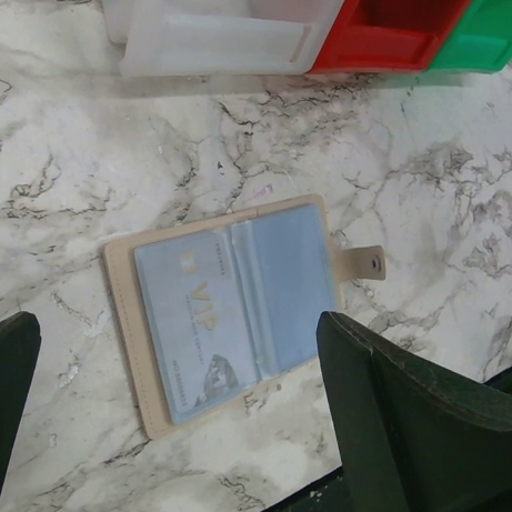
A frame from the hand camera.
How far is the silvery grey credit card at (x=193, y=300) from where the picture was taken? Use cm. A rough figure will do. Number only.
26
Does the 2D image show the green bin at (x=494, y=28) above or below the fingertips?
above
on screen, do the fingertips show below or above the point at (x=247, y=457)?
above
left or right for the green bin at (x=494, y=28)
right
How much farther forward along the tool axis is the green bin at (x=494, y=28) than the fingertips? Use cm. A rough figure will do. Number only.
29
